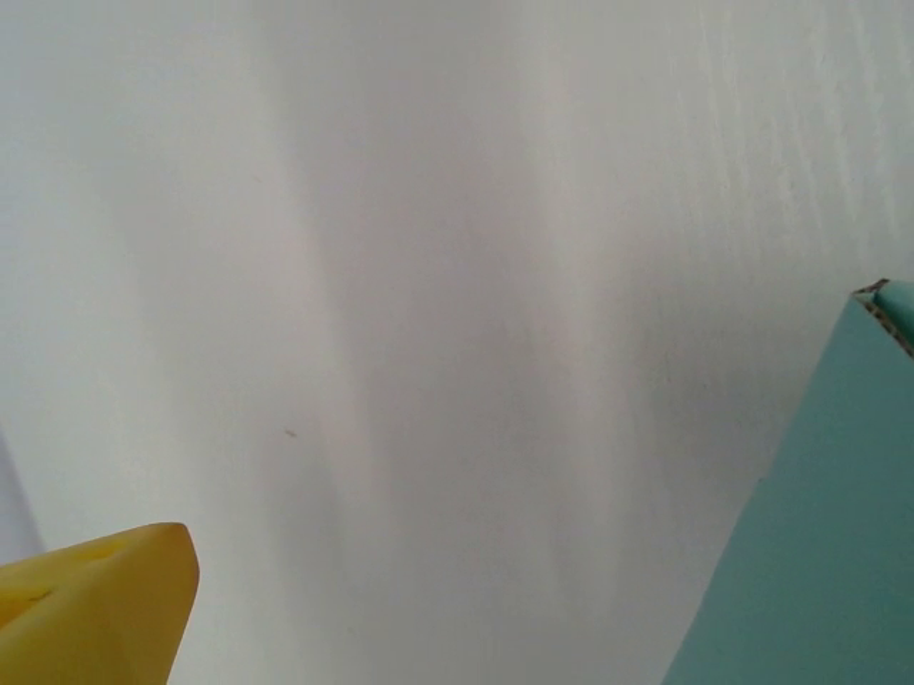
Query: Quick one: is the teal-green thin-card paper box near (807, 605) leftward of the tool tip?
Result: No
